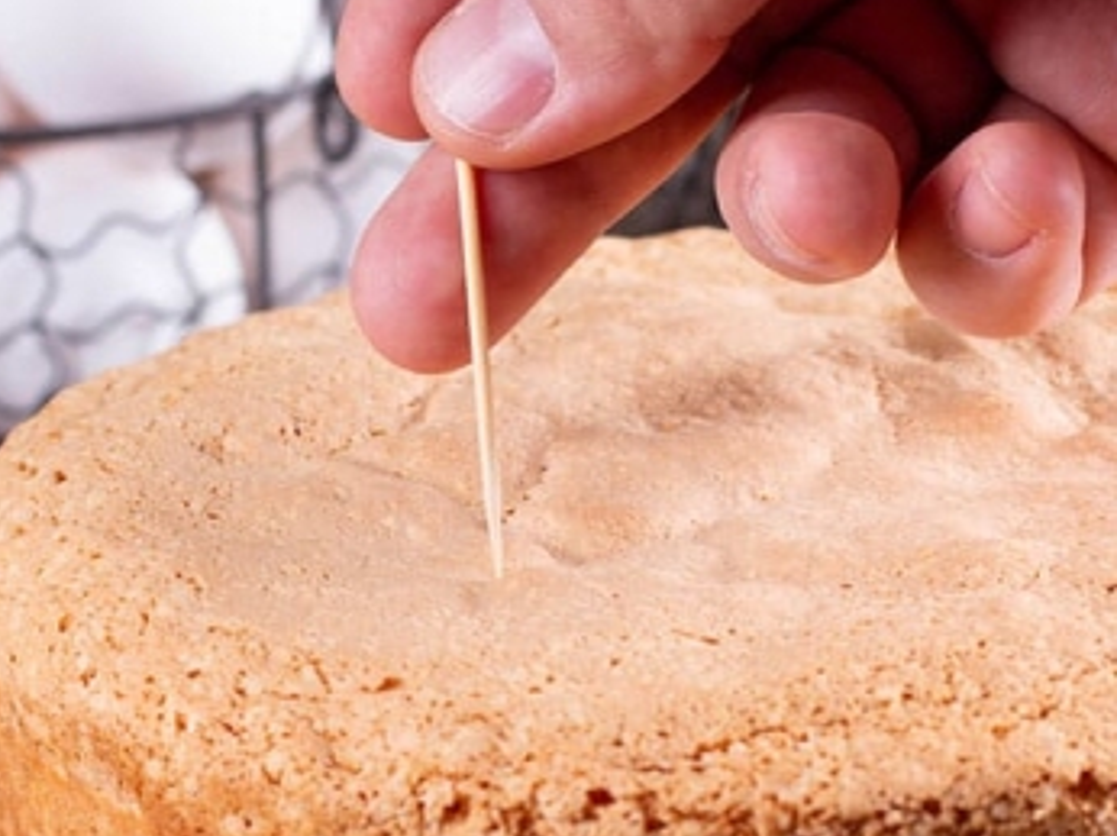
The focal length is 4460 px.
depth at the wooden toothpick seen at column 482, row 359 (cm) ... 44.1
